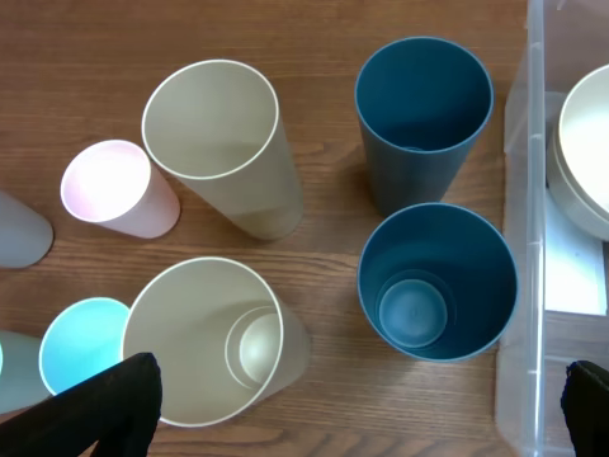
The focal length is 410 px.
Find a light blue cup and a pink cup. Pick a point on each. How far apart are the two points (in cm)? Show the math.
Light blue cup: pixel (80, 348), depth ≈ 33.7 cm
Pink cup: pixel (117, 194), depth ≈ 36.6 cm
Difference across the image ≈ 13.0 cm
Depth difference = 36.6 − 33.7 = 2.9 cm
Distance = √(difference across the image² + depth difference²) = √(13.0² + 2.9²) = 13.3 cm
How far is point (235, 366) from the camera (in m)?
0.371
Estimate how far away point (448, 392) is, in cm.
36.5
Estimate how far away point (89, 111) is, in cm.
46.9
